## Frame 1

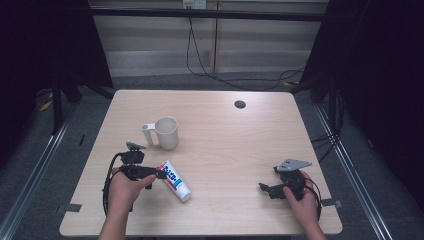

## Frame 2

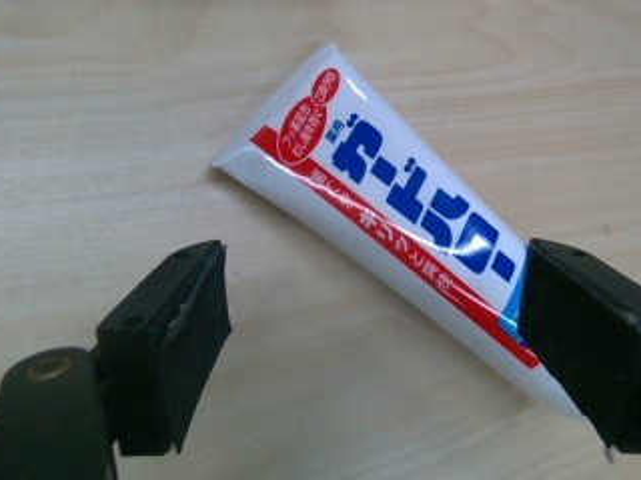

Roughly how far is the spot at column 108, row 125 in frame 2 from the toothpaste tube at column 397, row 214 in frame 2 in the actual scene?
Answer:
Approximately 9.4 cm.
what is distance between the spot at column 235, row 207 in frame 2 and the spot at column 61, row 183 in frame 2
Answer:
Approximately 5.1 cm.
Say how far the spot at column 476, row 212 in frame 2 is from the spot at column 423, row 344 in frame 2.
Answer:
Approximately 5.6 cm.
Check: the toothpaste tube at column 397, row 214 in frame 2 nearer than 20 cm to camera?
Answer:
Yes.
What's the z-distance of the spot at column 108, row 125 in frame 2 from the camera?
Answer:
Approximately 13.4 cm.
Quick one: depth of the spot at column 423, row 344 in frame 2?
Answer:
Approximately 16.6 cm.
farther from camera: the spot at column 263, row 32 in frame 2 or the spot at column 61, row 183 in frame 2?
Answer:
The spot at column 263, row 32 in frame 2.
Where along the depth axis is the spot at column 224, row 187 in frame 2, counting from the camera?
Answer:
Approximately 14.5 cm.
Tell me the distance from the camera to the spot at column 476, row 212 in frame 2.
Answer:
Approximately 14.3 cm.
